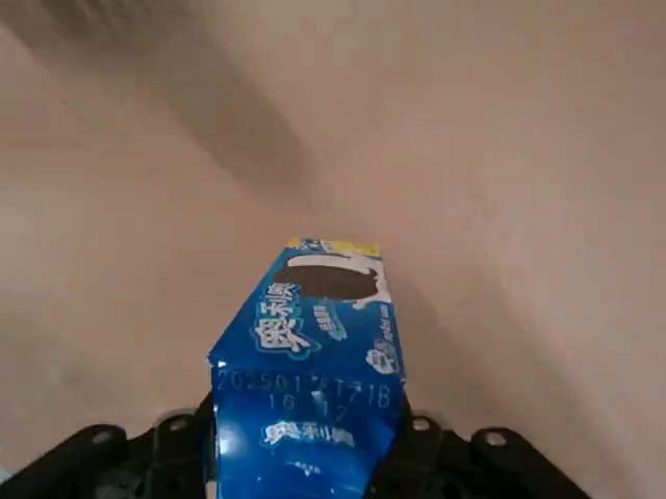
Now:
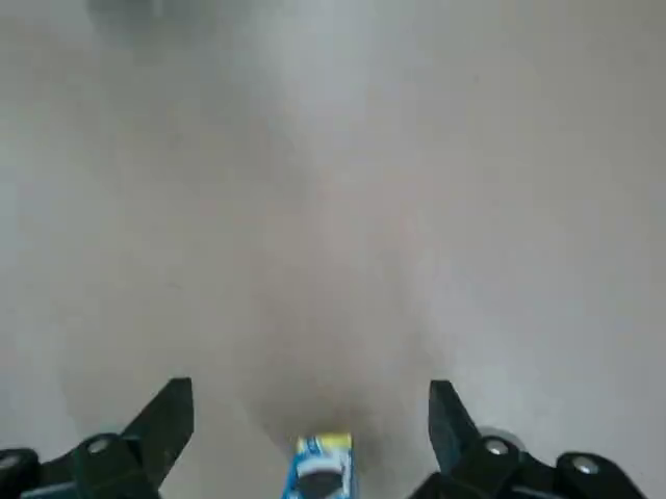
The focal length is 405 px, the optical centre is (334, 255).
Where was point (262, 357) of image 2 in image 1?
hidden
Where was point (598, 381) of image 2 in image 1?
[644, 273]
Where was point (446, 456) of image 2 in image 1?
on the gripper
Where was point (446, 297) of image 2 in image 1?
[473, 234]
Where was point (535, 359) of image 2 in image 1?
[574, 269]
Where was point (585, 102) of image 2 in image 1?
out of view
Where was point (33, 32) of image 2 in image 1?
out of view
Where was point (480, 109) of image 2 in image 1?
[466, 25]
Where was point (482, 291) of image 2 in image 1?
[508, 219]
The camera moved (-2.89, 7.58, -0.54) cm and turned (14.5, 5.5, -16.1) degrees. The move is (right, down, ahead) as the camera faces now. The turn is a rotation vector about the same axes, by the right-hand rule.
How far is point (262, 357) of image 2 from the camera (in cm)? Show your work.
Match in image 1: hidden, so can't triangulate
Depth ≈ 45.1 cm
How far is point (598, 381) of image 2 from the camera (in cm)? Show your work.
Match in image 1: (644, 273)
Lens distortion: small
With the camera's turn undone = (644, 273) rotated by (-14.5, -5.5, 16.1) degrees = (574, 455)
Disparity in y = 455 − 381 = 74 px
Pixels from centre = 455 − 255 = 200 px
Depth = (focal length × move down − pixels from centre × move ahead) ÷ disparity = (405 × 7.58 − 200 × (-0.54)) ÷ 74 = (3069.9 − (-108)) ÷ 74 = 3177.9 ÷ 74 = 42.9 cm
